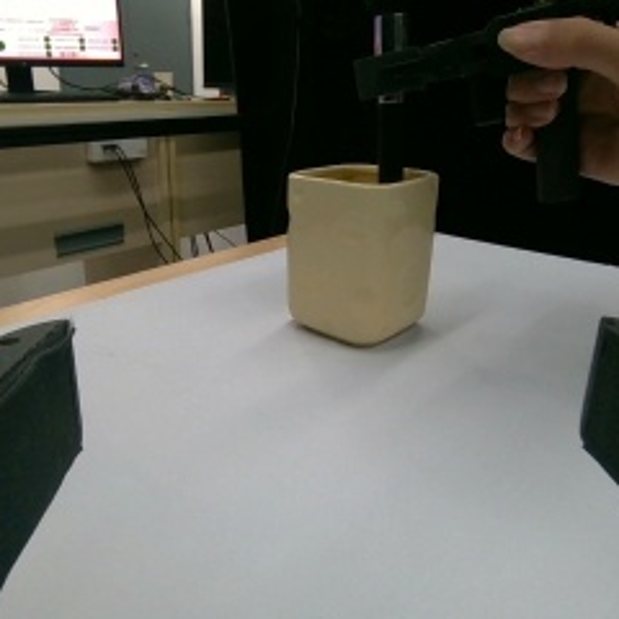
If the arms must not cross, with one working from the image's left and the other from its right, which object goes to the left arm, the cup or the monitor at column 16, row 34? Answer: the monitor
Which side edge of the image does the monitor fail to be nearer to than the cup, right or left? Answer: right
Suppose a sound pulse were emitted from the camera. Which would it hit sooner, the cup or the monitor? Answer: the cup
If depth is the z coordinate along the optical axis, pointing away from the lens, is the depth of the monitor lower than that of the cup? Answer: no
